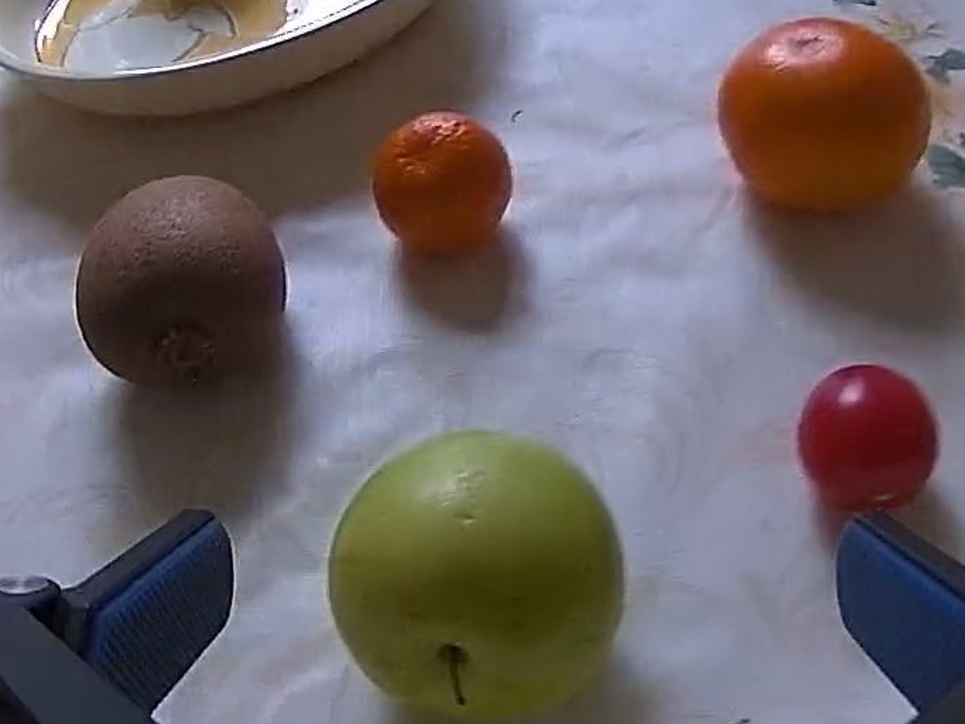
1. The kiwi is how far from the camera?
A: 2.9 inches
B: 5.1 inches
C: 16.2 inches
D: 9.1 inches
D
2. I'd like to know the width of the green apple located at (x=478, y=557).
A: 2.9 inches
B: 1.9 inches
B
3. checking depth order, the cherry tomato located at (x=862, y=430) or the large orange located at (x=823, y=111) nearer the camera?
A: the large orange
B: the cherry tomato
B
